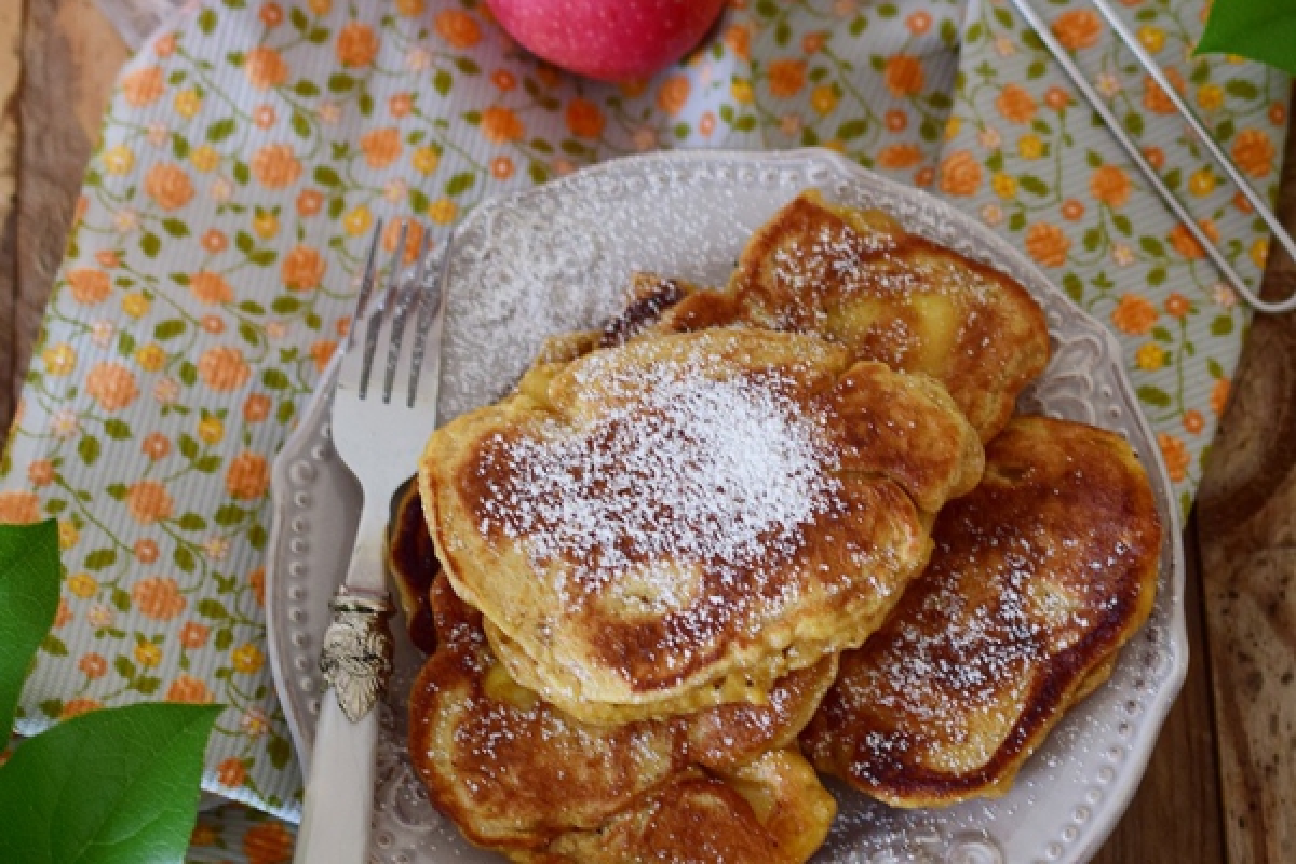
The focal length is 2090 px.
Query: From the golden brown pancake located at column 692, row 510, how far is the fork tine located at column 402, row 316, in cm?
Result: 9.6 cm or so.
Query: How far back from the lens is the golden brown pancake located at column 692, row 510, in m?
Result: I'd estimate 0.456 m.
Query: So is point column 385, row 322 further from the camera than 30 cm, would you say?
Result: Yes.
